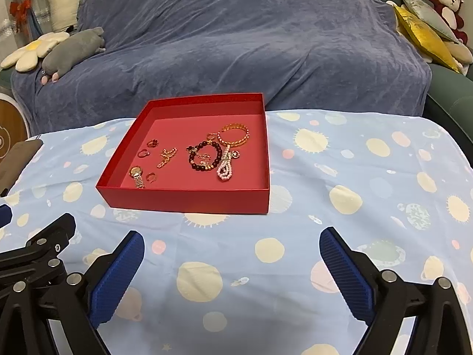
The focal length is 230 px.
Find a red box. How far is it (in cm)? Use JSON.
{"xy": [179, 123], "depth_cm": 45.7}
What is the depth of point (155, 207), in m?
0.30
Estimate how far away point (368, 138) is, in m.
0.38
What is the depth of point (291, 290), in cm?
21.3
